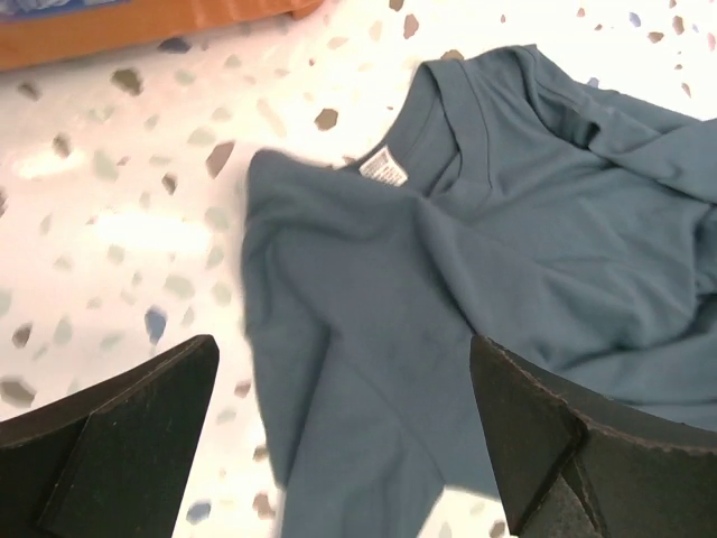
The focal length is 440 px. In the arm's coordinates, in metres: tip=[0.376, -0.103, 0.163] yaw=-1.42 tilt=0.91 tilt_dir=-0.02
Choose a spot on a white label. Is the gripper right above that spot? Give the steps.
White label: pixel (382, 167)
Where the gripper would land: (301, 319)
Offset right in the picture: about 0.057 m
Offset up in the picture: about 0.111 m
Picture right, in the arm's axes = (cos(yaw), sin(yaw)) = (cos(-1.42), sin(-1.42)) = (0.150, -0.989)
Picture up, in the arm's axes = (-sin(yaw), cos(yaw)) = (0.989, 0.150)
Move = offset right * picture right + offset up * picture up = 0.057 * (0.150, -0.989) + 0.111 * (0.989, 0.150) = (0.118, -0.040) m
Target = tip + move = (0.376, -0.103) + (0.118, -0.040) = (0.494, -0.143) m
Length of the move = sqrt(0.118^2 + (-0.040)^2) = 0.125 m
Lined up (within 0.02 m)? 0.125 >= 0.02, so no
